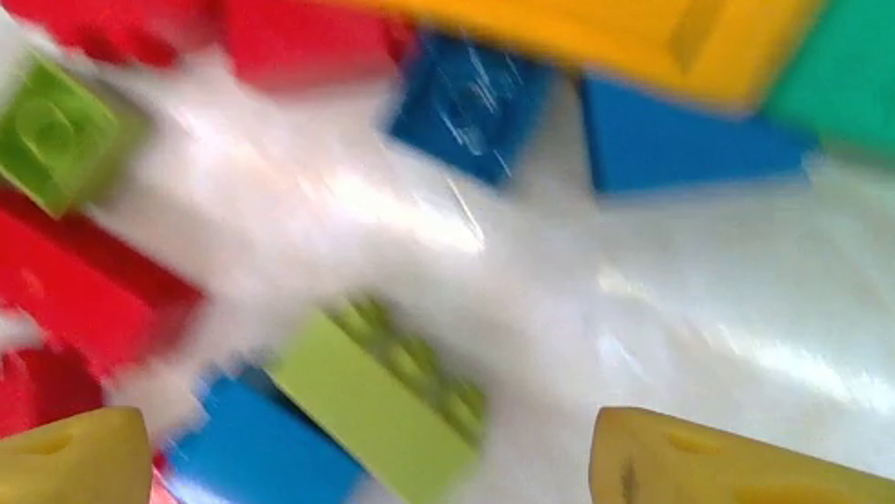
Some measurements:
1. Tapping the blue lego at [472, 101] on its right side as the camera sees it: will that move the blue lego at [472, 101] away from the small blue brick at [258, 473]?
no
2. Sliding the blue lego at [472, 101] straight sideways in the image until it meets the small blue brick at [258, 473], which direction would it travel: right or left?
left
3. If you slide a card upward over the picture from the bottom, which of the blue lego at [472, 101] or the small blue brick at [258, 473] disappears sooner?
the small blue brick
